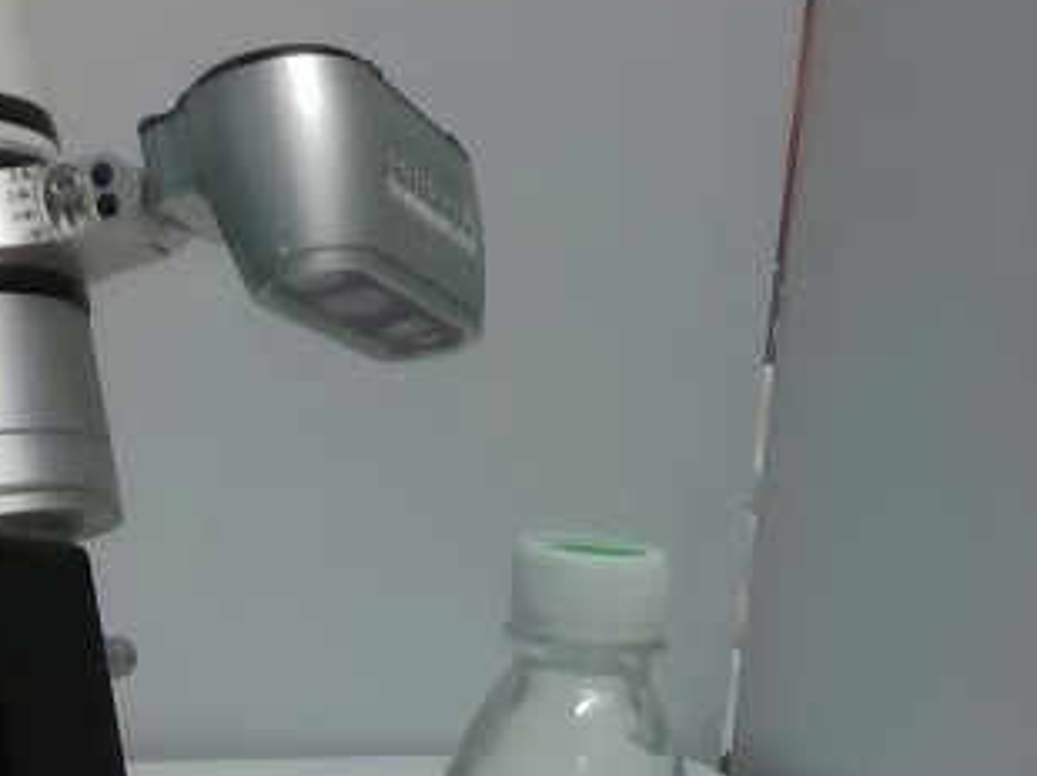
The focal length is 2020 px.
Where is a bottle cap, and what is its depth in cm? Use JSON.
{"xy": [583, 590], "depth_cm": 39.7}
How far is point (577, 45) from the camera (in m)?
0.865
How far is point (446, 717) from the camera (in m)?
0.909
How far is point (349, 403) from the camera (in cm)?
86.2
